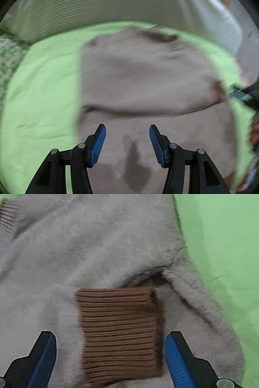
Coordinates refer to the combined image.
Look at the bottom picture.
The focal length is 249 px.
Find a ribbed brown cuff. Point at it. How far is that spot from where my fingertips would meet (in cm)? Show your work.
Where the fingertips would meet: at (109, 339), depth ≈ 12.9 cm
Ribbed brown cuff: at (121, 331), depth ≈ 17.1 cm
Forward = object depth - fingertip depth = 17.1 - 12.9 = 4.2 cm
Right of the fingertips ≈ 0.8 cm
Down from the fingertips ≈ 0.6 cm
Total distance = sqrt(forward^2 + right^2 + down^2) = sqrt(4.2^2 + 0.8^2 + 0.6^2) = 4.3 cm
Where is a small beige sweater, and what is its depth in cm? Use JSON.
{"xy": [72, 265], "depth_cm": 22.9}
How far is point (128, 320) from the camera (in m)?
0.170
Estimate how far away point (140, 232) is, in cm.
19.7
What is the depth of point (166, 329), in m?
0.170
